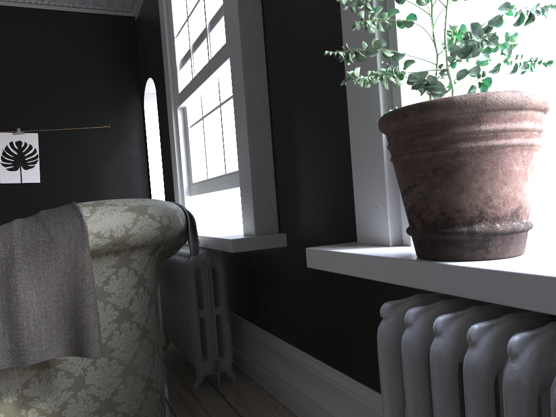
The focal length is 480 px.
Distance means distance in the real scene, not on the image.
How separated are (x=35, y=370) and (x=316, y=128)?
149cm

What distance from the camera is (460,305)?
1075 millimetres

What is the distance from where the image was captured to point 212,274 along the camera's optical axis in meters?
3.06

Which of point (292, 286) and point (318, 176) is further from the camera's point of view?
point (292, 286)

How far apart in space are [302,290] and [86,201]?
13.9 feet

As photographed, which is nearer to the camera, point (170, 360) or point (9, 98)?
point (170, 360)

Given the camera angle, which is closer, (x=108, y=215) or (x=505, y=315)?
(x=505, y=315)

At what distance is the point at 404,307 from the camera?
1.12m

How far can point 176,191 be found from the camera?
160 inches

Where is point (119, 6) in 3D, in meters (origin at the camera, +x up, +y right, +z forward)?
(2.58, -1.94, 5.87)

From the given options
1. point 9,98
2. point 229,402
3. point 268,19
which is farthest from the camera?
point 9,98

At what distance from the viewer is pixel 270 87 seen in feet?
8.15

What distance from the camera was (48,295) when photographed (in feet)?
5.58

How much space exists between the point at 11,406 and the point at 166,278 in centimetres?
169

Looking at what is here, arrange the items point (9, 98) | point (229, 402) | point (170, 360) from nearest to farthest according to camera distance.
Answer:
point (229, 402) < point (170, 360) < point (9, 98)

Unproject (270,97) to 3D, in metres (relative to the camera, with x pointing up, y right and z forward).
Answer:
(0.62, -0.04, 2.49)

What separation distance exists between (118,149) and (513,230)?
5.55m

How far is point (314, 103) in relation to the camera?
2078mm

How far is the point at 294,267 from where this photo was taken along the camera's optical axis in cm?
239

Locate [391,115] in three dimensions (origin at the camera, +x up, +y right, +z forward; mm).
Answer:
(226, 250, 1065)

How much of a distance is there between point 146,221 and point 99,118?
14.4ft

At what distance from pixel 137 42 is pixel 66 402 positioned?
5.11m

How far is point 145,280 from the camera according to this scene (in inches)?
87.2
